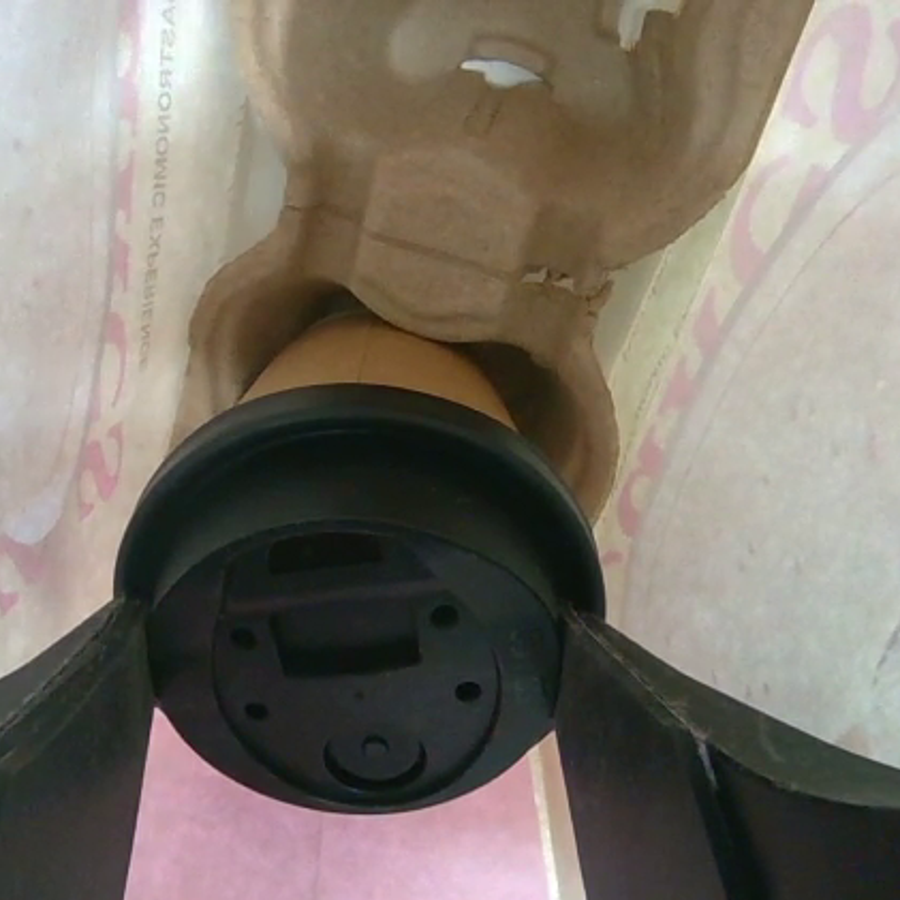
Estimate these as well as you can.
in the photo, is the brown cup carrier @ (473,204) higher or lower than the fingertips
higher
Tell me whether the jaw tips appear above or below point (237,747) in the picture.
above
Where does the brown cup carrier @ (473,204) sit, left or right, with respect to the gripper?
right
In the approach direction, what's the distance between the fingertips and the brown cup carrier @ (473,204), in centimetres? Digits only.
8.0
